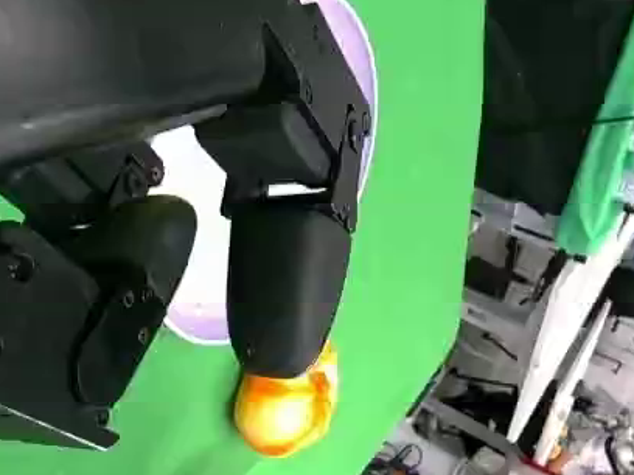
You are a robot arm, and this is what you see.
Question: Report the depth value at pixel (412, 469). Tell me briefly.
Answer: Somewhere near 3006 mm.

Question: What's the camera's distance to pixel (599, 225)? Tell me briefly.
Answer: Somewhere near 1064 mm.

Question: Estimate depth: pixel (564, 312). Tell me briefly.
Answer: It's 1611 mm away.

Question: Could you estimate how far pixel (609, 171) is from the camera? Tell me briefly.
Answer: It's 993 mm away.

